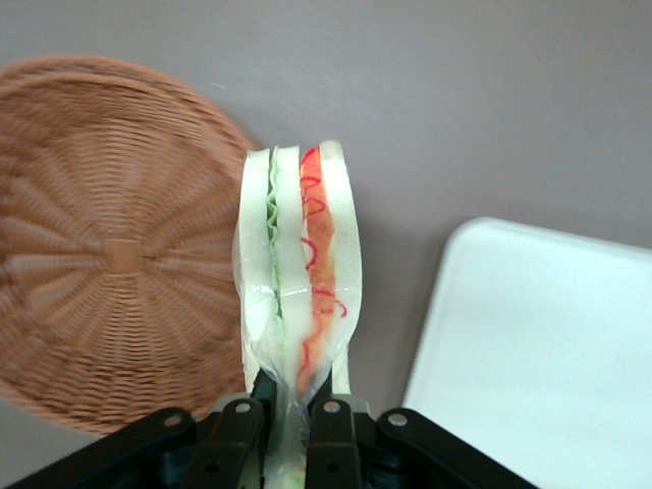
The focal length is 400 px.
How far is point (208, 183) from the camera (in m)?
0.32
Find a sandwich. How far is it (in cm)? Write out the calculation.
Pixel: (295, 275)
Opposite edges: (242, 321), (359, 310)
Apparent span = √((359 − 242)² + (321 − 310)²) = 118 px
Physical span ≈ 4.3 cm
Depth = focal length × physical span / apparent span = 400 × 4.3 / 118 = 14.6 cm
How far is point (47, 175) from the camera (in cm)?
32.3
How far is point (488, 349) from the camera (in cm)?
36.0
